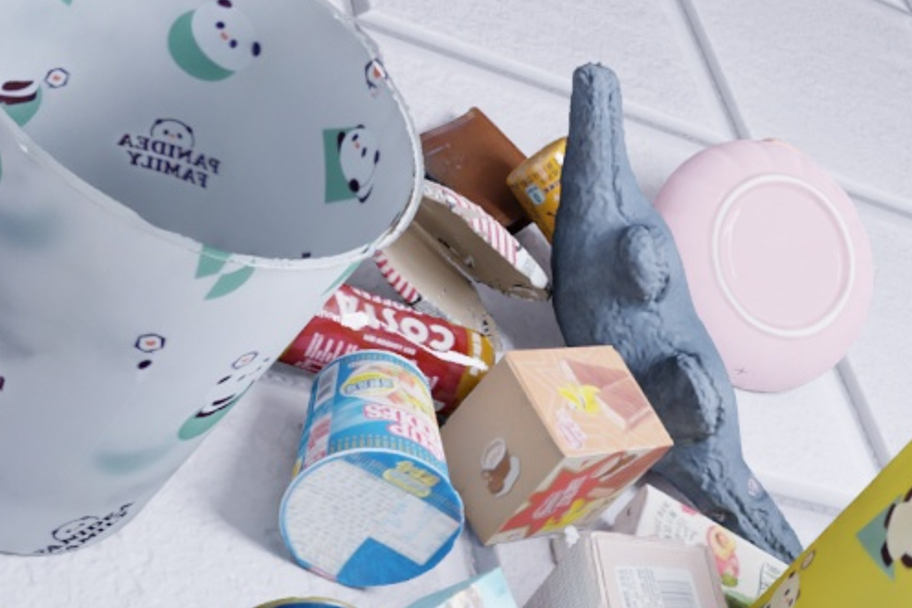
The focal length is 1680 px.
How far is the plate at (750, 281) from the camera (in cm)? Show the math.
Endpoints: (722, 144), (815, 379)
Physical size: about 18.7 cm
Apparent size = sqrt((815 - 722)^2 + (379 - 144)^2) = 253 px
Depth = focal length * physical size / apparent size = 1680 * 18.7 / 253 = 124.2 cm
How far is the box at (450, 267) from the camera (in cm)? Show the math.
Endpoints: (415, 207), (547, 298)
Physical size: about 10.2 cm
Apparent size = sqrt((547 - 415)^2 + (298 - 207)^2) = 160 px
Depth = focal length * physical size / apparent size = 1680 * 10.2 / 160 = 107.1 cm
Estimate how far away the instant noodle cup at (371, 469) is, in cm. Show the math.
Endpoints: (371, 350), (371, 587)
Physical size: about 13.2 cm
Apparent size = 587 - 350 = 237 px
Depth = focal length * physical size / apparent size = 1680 * 13.2 / 237 = 93.6 cm
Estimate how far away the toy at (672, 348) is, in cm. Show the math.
Endpoints: (586, 63), (786, 565)
Physical size: about 35.2 cm
Apparent size = sqrt((786 - 586)^2 + (565 - 63)^2) = 540 px
Depth = focal length * physical size / apparent size = 1680 * 35.2 / 540 = 109.5 cm
